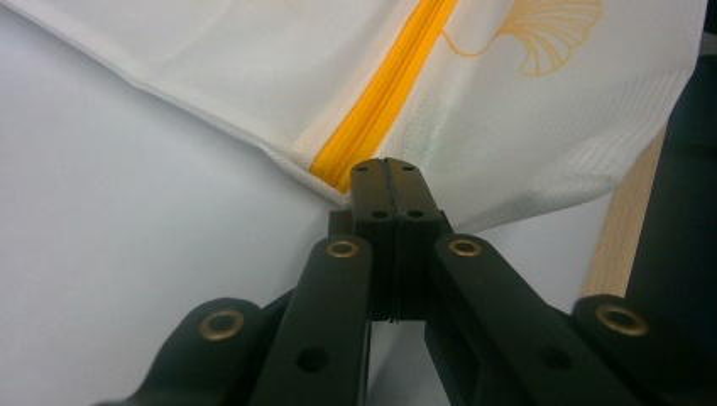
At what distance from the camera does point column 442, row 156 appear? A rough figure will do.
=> 11 centimeters
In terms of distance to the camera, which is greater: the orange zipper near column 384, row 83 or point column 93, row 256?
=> the orange zipper near column 384, row 83
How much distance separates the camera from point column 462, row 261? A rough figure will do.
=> 7 centimeters
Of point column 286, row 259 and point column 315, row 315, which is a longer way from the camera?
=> point column 286, row 259
